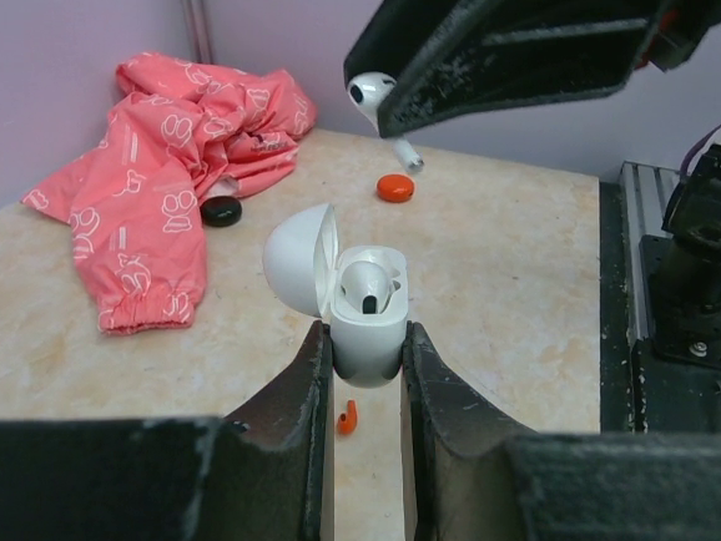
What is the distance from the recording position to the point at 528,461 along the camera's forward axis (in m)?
0.041

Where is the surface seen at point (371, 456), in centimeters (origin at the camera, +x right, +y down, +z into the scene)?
(0.8, 13.5, 35.1)

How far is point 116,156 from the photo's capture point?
589mm

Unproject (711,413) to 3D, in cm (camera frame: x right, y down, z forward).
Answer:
(27.7, 11.2, 37.4)

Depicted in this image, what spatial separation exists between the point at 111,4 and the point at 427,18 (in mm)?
730

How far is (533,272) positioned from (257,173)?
0.376 metres

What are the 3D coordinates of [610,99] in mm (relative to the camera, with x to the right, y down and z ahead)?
(355, -243, 680)

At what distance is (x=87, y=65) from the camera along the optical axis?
2.232ft

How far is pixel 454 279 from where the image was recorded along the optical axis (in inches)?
20.05

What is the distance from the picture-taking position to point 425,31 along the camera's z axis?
0.463 feet

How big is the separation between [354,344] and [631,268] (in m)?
0.498

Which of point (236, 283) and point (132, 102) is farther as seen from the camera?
point (132, 102)

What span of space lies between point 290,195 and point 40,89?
34.6cm

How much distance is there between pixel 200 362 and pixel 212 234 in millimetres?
195

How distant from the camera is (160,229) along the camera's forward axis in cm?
52.7

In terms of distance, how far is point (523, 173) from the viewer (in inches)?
27.40

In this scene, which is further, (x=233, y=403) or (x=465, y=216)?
(x=465, y=216)

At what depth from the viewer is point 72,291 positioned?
49.0cm

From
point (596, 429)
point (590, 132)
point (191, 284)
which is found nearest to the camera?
point (596, 429)

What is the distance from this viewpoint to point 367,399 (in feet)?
1.280

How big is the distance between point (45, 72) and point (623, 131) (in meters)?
0.792

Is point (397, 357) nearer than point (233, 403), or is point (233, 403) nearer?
point (397, 357)

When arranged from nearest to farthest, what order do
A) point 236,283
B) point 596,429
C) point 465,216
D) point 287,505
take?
point 287,505 < point 596,429 < point 236,283 < point 465,216
